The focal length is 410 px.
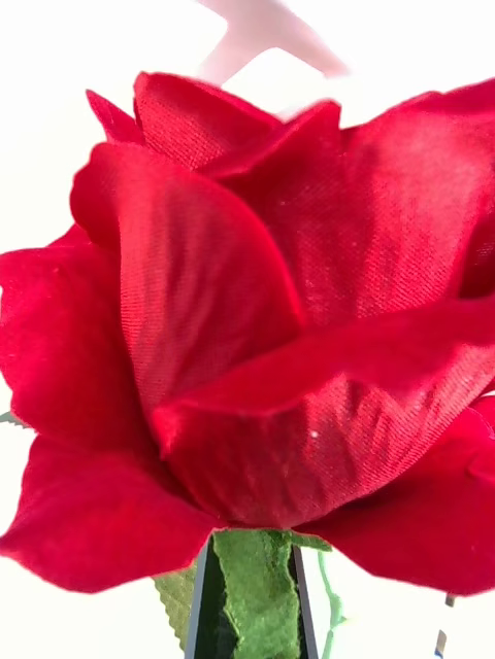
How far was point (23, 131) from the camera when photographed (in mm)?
120

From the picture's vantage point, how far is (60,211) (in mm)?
132

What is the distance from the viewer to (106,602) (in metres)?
0.165

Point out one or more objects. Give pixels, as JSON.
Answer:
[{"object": "red flower", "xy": [258, 310]}]

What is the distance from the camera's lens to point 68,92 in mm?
128

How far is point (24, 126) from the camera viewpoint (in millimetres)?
120

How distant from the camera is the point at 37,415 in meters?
0.064
